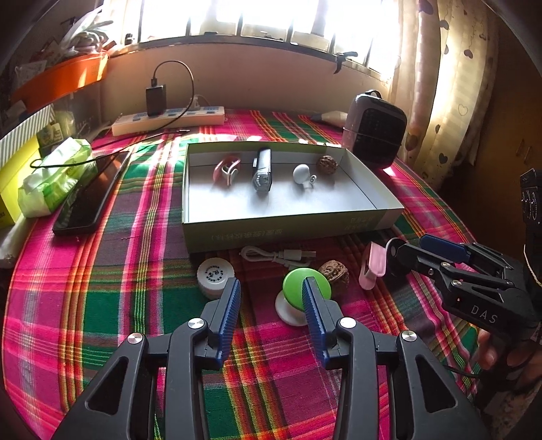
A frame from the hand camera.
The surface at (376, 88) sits 54 centimetres from the camera.
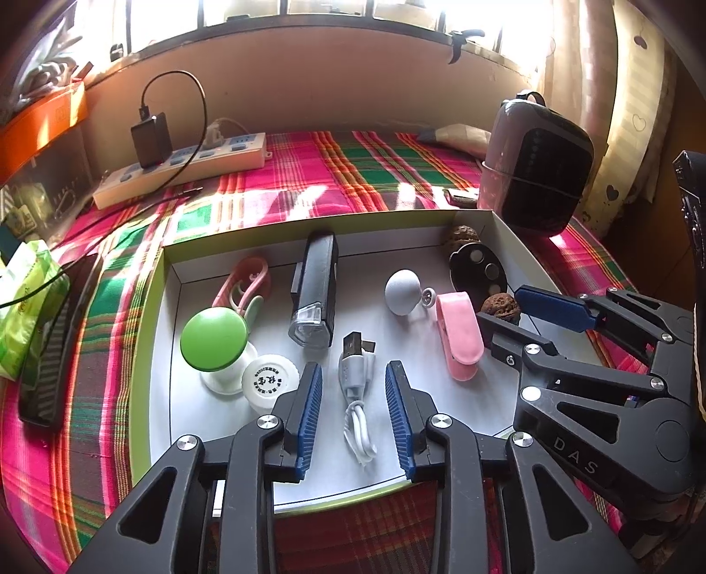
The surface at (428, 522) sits 9 centimetres from the camera.
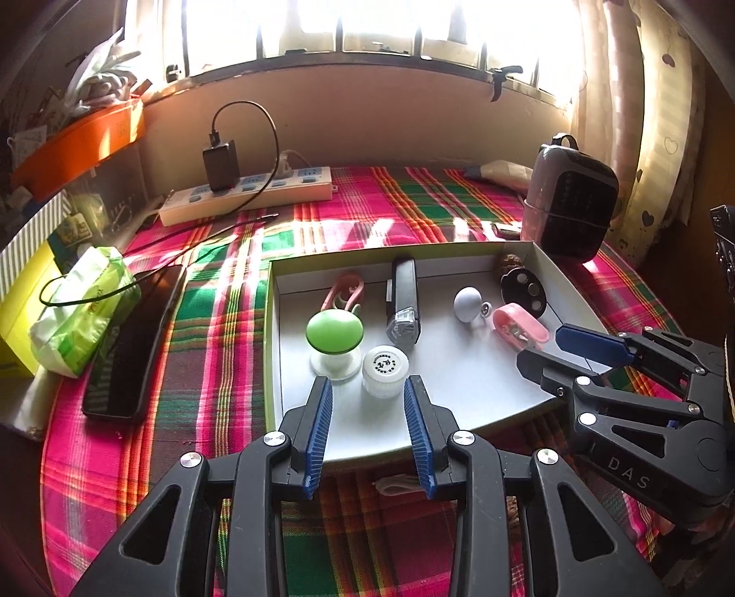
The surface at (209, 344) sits 19 centimetres from the camera.
